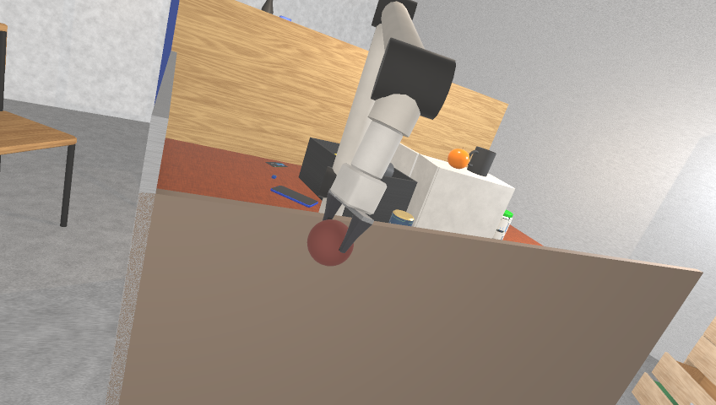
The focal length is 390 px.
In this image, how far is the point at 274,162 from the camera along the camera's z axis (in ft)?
5.494

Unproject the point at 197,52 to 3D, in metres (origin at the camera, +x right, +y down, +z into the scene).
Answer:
(-0.604, -0.565, 1.485)

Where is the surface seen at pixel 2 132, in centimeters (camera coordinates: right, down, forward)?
(-146.9, -29.2, 162.8)

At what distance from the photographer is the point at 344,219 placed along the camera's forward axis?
0.685 metres

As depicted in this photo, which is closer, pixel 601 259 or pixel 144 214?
pixel 144 214

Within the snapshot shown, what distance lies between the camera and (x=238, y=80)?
1.577m

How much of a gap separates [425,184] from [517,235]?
70.2cm

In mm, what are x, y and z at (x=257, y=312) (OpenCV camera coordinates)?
(-176, 192, 687)

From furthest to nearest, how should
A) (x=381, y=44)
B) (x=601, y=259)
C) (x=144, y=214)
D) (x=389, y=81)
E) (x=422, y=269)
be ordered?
(x=601, y=259)
(x=381, y=44)
(x=422, y=269)
(x=144, y=214)
(x=389, y=81)

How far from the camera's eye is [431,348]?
2.992 feet

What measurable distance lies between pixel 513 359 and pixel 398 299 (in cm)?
48.4

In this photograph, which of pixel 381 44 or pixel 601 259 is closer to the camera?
pixel 381 44

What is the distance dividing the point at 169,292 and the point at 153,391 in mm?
203

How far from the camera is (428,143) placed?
6.703 feet

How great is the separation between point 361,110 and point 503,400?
91.1 cm

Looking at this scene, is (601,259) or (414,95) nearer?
(414,95)

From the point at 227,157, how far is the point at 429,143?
1.026 meters

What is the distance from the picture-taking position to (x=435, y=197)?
1.372 meters

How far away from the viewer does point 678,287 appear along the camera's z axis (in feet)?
4.152

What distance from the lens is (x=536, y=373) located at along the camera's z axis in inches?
45.01

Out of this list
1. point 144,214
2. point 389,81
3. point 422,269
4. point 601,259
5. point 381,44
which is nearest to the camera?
point 389,81

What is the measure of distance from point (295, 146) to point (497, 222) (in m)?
0.922

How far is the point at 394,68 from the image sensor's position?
1.606ft
